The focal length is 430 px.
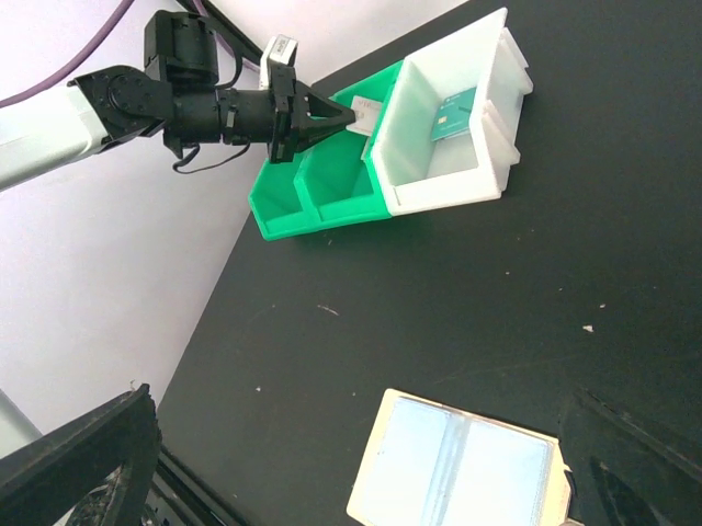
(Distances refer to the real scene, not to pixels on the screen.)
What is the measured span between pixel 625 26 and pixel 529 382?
13.33 inches

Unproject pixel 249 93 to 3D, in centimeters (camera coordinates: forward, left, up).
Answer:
(45.5, 10.3, 18.2)

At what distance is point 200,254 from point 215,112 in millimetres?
394

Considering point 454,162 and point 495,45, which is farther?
point 454,162

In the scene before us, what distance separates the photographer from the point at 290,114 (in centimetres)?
45.3

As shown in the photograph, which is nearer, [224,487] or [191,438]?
[224,487]

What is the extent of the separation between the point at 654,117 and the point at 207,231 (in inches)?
26.84

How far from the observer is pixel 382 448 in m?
0.351

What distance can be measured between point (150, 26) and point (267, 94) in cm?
13.0

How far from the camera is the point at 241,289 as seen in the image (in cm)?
66.6

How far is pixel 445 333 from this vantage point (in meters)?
0.364

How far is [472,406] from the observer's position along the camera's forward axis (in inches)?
12.52

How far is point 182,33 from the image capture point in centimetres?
42.9

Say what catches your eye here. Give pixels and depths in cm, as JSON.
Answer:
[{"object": "teal card", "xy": [452, 115], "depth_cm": 47.5}]

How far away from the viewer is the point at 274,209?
0.622m

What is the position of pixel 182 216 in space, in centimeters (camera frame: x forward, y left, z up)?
(76.3, 29.2, 8.5)

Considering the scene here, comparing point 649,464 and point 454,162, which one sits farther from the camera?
point 454,162

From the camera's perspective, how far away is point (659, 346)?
9.98 inches
